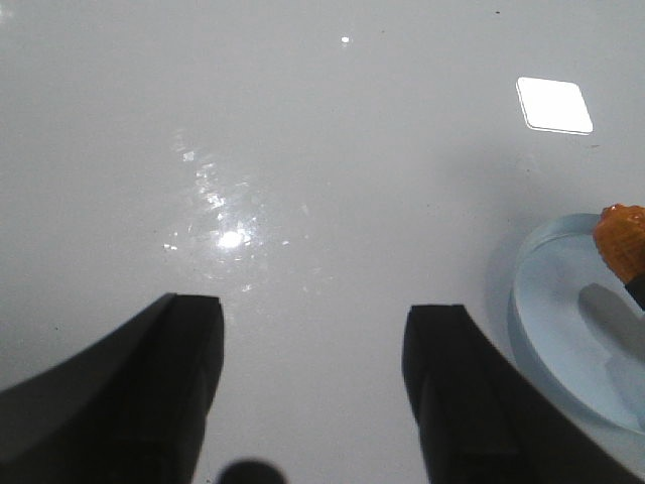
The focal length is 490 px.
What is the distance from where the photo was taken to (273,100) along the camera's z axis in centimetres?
49.1

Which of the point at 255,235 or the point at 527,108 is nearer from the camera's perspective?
the point at 255,235

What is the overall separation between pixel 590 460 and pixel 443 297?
13.33 inches

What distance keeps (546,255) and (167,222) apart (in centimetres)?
32.3

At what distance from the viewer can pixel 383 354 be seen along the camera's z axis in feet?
1.20

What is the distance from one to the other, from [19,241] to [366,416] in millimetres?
285

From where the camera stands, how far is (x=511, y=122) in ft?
1.71

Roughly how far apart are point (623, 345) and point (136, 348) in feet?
1.37

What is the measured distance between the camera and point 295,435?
32.8 centimetres

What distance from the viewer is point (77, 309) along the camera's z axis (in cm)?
35.1

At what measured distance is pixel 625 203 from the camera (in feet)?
1.58

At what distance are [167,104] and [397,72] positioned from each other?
0.24 meters

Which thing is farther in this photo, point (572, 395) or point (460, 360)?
point (572, 395)

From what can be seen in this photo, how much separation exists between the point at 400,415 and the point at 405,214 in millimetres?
170

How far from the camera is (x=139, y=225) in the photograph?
39.4cm

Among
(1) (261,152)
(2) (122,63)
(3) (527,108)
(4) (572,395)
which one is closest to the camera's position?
(4) (572,395)

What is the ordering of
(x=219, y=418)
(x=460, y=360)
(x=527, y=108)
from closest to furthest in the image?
(x=460, y=360)
(x=219, y=418)
(x=527, y=108)

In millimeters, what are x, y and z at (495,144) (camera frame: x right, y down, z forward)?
(174, -76, 501)

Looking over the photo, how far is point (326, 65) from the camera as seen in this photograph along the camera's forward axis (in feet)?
1.74

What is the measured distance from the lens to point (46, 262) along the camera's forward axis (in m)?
0.37

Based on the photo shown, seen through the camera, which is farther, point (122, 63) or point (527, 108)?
point (527, 108)

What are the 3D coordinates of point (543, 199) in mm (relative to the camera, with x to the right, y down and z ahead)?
(208, -19, 470)

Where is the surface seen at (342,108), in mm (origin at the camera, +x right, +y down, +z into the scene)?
(19, -112, 498)
